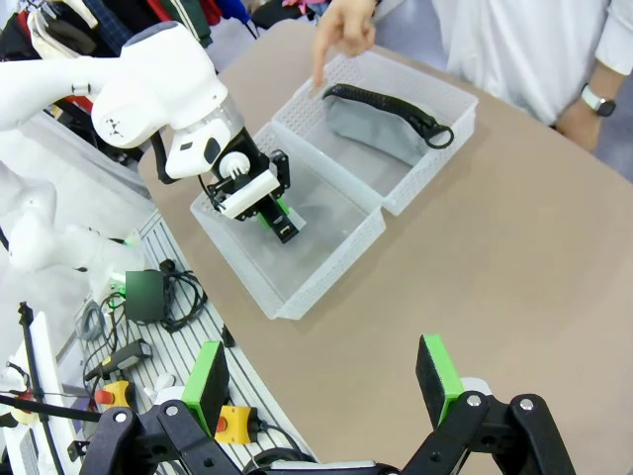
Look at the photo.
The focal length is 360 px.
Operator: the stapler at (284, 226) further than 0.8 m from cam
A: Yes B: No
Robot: B
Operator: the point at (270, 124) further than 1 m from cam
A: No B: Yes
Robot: A
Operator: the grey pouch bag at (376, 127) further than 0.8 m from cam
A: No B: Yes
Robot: A
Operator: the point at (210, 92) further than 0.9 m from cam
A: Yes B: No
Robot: B
